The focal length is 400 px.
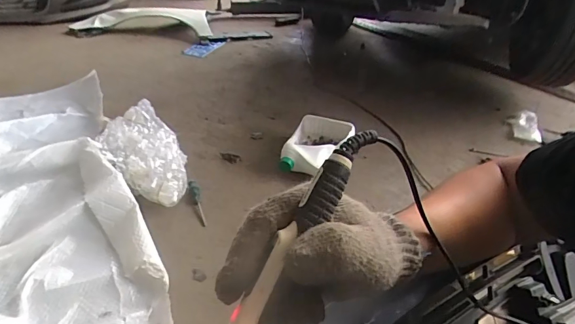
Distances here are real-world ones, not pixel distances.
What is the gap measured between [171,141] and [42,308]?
0.646 metres

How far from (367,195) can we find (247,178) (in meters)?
0.418

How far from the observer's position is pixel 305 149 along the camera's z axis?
1.364m

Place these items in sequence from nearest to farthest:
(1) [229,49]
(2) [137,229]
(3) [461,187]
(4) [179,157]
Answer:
(3) [461,187] → (2) [137,229] → (4) [179,157] → (1) [229,49]

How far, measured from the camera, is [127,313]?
884 mm

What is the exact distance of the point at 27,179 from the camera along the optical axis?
1.255m

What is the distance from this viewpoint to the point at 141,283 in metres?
0.940

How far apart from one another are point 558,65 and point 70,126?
6.996 feet

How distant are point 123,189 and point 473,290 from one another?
3.243ft

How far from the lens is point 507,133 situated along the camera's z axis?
1.728m

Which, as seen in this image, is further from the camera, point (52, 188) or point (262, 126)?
point (262, 126)

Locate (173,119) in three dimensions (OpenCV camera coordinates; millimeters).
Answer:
(-476, -179, 1669)

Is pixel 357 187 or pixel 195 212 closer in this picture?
pixel 195 212

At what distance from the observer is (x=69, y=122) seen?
1578 millimetres

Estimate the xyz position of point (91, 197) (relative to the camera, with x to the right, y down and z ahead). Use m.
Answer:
(-0.549, 0.098, 1.122)

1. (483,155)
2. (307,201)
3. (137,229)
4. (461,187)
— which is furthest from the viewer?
(483,155)

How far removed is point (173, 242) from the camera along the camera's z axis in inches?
41.52

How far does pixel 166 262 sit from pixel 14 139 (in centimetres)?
85.2

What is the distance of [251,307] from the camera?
21.7cm

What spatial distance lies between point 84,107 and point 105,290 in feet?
3.412

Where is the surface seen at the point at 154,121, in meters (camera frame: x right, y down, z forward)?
(-0.515, -0.156, 1.555)

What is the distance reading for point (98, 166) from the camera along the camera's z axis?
48.63 inches

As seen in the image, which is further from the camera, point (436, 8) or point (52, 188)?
point (436, 8)
